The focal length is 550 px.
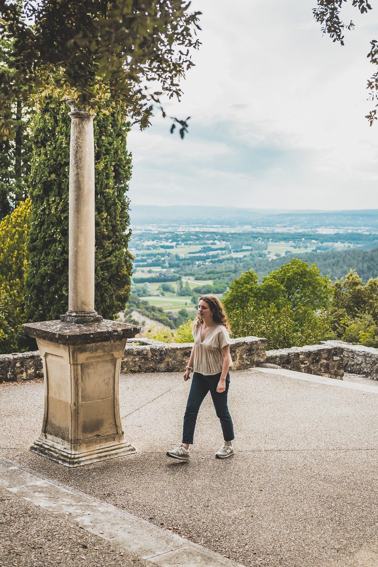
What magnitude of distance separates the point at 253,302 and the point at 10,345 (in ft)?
39.3

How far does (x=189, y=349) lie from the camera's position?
9.84 metres

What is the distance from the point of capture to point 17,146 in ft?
75.7

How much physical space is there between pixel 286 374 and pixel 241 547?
20.7ft

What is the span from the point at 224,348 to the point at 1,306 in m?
6.47

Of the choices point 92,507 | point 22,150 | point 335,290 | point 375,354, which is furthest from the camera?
point 335,290

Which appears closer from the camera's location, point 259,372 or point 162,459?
point 162,459

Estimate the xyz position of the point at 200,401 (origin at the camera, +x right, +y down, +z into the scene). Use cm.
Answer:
(12, 120, 559)

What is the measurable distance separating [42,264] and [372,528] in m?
9.97

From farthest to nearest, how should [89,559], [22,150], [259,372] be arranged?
[22,150]
[259,372]
[89,559]

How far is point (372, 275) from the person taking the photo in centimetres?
4962

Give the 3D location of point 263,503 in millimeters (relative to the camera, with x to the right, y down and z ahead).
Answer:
(593, 1762, 4418)

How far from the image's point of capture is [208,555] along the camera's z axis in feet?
11.0

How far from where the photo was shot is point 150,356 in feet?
31.7

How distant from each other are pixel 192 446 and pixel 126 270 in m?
7.93

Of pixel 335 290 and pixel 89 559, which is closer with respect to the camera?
pixel 89 559

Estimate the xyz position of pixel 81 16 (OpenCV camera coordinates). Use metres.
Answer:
(-0.64, -1.58, 3.27)

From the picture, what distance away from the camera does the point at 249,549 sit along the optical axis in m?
3.64

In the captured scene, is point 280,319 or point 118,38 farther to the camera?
point 280,319

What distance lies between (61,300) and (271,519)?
9.13m

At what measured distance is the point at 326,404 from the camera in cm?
797

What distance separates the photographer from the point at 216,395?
18.2 ft

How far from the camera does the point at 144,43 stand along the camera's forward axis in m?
2.58
